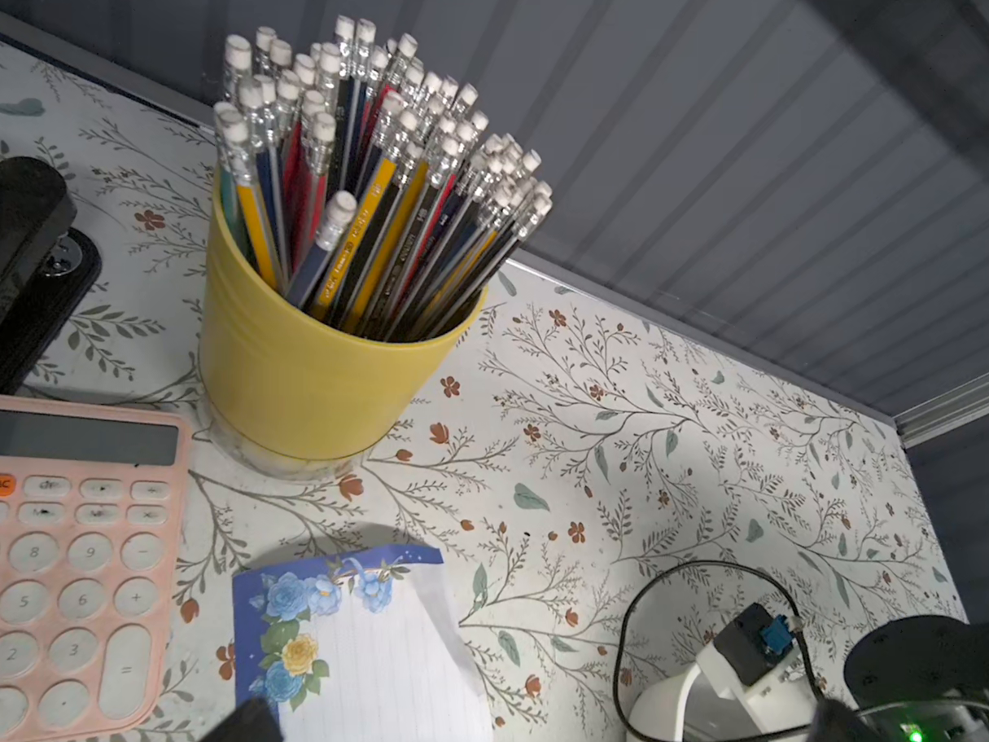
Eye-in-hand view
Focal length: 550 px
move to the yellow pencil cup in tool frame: left: 3.6 inches; up: 0.6 inches; forward: 5.3 inches
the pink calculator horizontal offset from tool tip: left: 8.5 inches
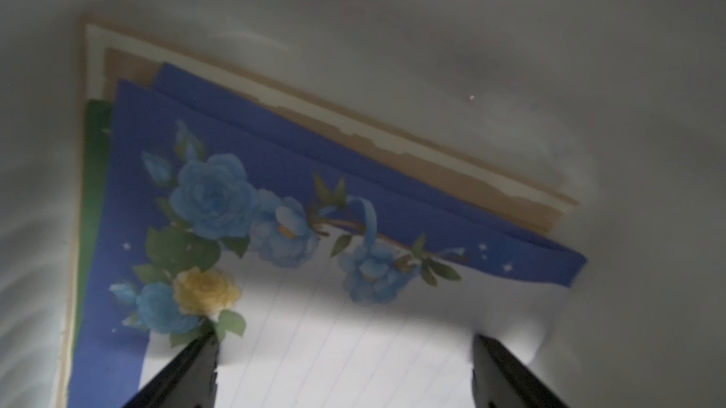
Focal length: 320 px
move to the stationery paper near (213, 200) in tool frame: left: 1.5 inches; up: 1.7 inches; forward: 0.5 inches
